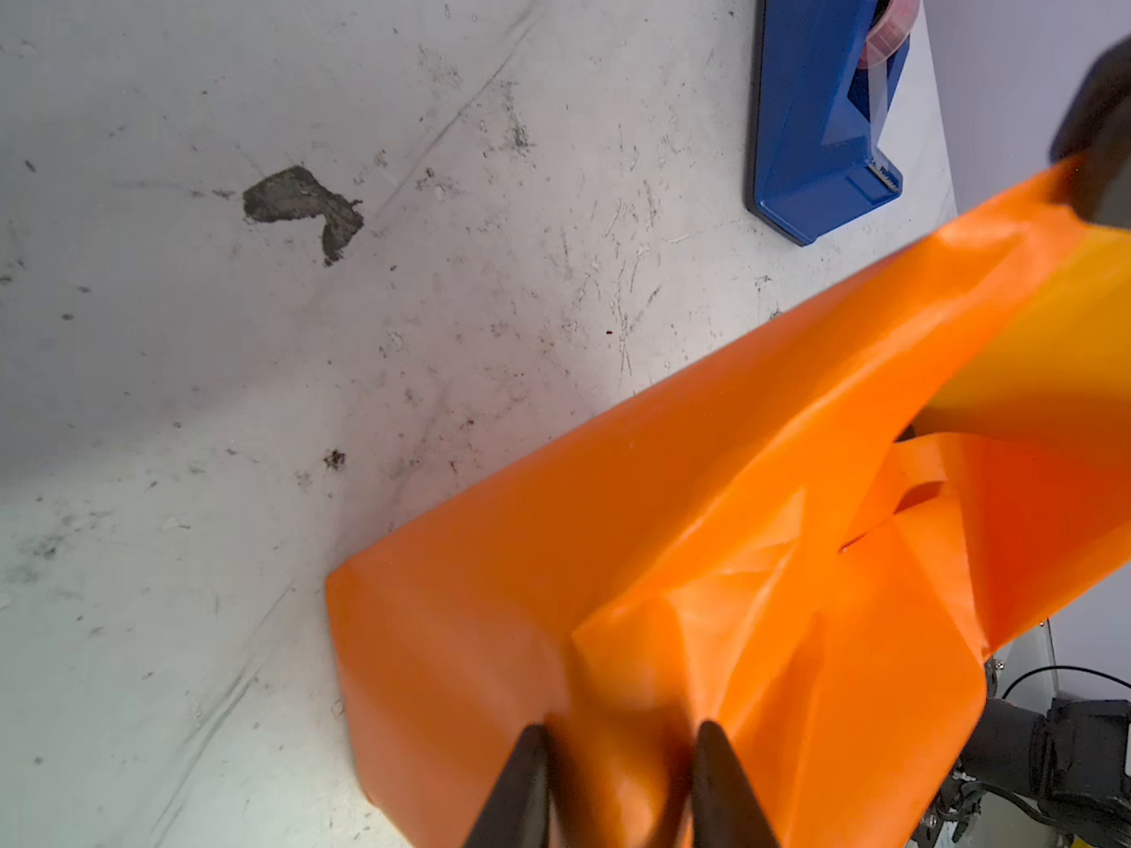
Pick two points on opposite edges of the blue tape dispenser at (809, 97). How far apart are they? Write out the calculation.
True size ≈ 7.4 cm
Edges: (754, 94), (892, 103)
Size in pixels = sqrt((892 - 754)^2 + (103 - 94)^2) = 138 px
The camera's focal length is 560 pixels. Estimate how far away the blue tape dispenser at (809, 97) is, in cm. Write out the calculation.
Depth = focal length * true size / size in pixels = 560 * 7.4 / 138 = 30.0 cm
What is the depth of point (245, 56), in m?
0.16
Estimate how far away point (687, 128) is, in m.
0.29
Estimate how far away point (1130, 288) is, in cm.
9.5
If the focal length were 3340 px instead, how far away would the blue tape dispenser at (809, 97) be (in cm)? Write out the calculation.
Depth = focal length * true size / size in pixels = 3340 * 7.4 / 138 = 179.1 cm
